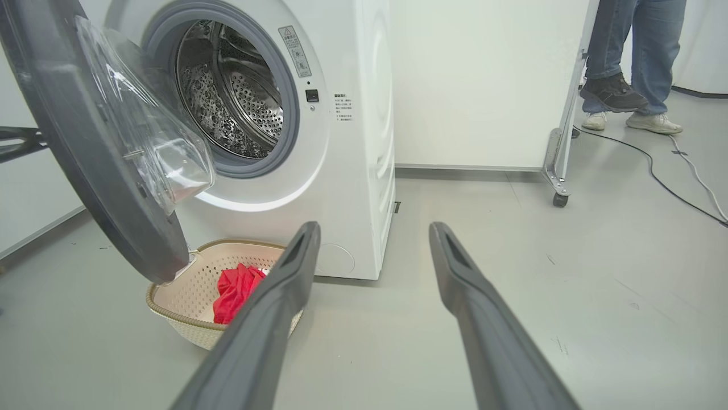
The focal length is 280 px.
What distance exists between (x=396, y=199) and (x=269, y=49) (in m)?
0.71

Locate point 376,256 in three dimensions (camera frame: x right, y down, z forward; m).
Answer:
(0.031, 0.069, 0.657)

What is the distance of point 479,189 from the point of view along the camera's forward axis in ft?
3.55

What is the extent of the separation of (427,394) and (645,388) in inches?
14.83

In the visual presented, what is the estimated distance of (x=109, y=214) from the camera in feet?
0.88

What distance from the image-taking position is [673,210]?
0.85m

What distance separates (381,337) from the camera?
587mm

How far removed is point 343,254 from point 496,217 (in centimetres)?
56.3

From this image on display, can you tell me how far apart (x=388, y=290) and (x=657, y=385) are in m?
0.52

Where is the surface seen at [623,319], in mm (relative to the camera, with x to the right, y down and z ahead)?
(549, 194, 562)

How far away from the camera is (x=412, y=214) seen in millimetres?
978

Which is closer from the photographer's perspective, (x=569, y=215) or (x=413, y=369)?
(x=413, y=369)

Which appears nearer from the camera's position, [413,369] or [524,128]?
[413,369]

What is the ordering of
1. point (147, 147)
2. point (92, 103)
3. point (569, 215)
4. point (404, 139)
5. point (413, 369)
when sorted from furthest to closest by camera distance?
1. point (404, 139)
2. point (569, 215)
3. point (413, 369)
4. point (147, 147)
5. point (92, 103)

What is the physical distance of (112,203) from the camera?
26.7 centimetres

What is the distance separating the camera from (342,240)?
24.81 inches

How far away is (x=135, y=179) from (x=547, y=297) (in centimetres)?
77.8

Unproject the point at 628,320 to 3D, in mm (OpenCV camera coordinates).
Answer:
(557, 197, 559)

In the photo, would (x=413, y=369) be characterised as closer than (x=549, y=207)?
Yes

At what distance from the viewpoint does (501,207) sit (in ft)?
3.17

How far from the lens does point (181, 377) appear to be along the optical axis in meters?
0.54

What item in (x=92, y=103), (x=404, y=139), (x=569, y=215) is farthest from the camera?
(x=404, y=139)

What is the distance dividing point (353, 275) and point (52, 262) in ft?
3.49
